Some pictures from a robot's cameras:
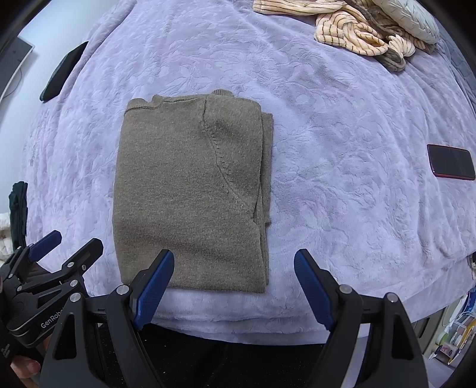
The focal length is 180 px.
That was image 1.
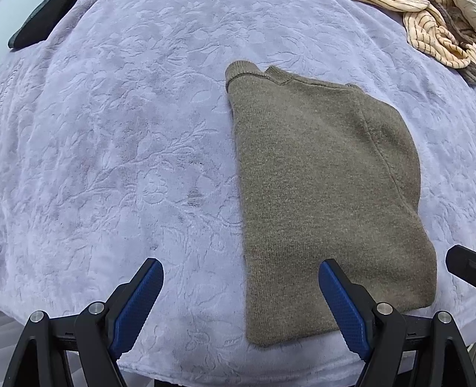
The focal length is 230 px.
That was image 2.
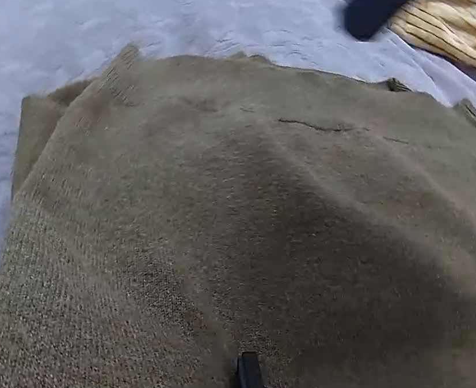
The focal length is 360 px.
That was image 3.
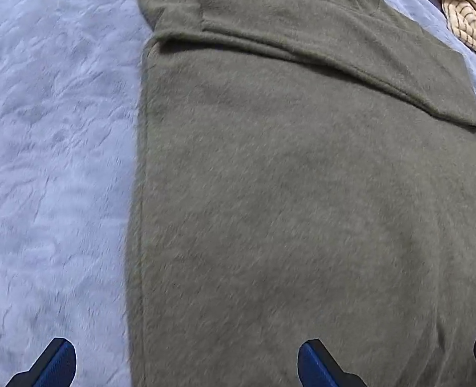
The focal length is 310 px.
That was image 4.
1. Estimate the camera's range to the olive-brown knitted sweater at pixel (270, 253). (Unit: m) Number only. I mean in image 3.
0.133
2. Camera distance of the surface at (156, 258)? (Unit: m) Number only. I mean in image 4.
0.146
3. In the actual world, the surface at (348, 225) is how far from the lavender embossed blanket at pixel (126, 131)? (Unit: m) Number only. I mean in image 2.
0.255
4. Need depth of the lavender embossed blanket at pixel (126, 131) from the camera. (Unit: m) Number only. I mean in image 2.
0.239
